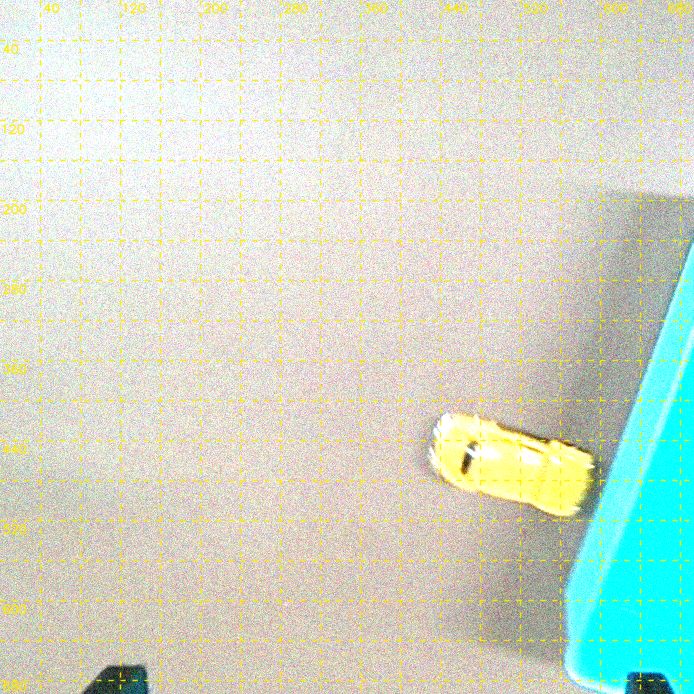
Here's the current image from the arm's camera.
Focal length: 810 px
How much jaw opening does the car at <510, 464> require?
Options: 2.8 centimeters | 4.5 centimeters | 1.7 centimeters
4.5 centimeters
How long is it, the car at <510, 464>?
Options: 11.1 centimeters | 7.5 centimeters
11.1 centimeters
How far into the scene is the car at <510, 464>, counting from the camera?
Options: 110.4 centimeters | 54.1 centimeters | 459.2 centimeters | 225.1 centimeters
54.1 centimeters
